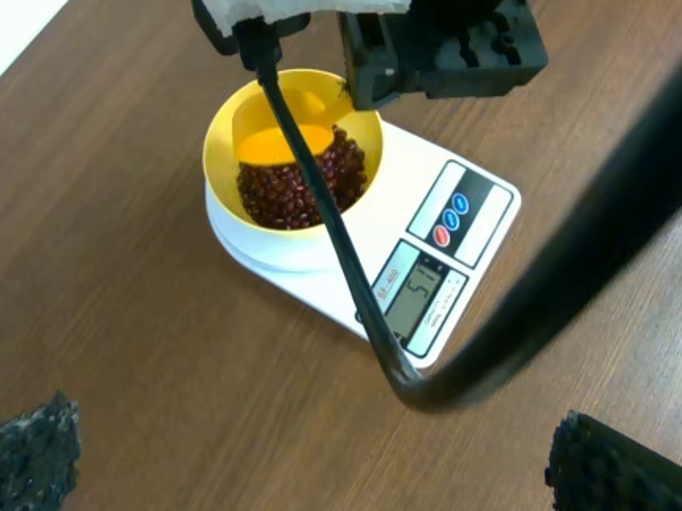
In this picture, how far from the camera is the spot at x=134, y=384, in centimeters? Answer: About 37.5 centimeters
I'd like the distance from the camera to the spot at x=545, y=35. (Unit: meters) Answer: About 0.441 meters
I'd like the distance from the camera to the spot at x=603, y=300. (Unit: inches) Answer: About 14.5 inches
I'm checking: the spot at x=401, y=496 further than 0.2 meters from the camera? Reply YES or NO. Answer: YES
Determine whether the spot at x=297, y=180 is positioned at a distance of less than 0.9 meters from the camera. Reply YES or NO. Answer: YES
